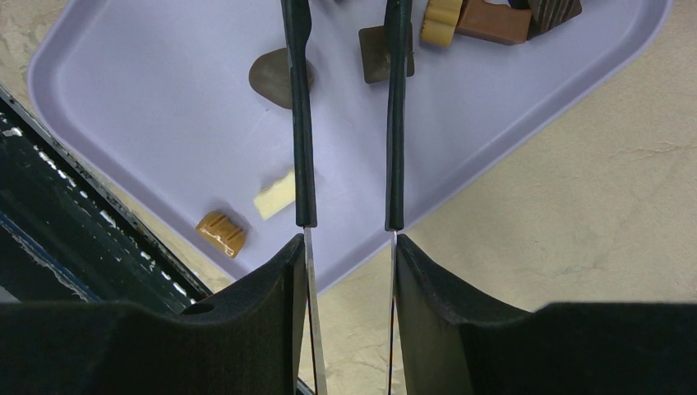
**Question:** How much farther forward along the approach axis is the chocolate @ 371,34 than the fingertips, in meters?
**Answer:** 0.098m

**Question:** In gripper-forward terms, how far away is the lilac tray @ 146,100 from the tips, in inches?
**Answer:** 3.9in

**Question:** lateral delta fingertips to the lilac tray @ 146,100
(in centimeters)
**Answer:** left by 12.4cm

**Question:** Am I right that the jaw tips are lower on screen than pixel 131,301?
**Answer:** nope

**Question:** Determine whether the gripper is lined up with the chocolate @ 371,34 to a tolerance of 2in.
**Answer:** yep

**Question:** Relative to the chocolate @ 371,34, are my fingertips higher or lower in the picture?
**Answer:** lower

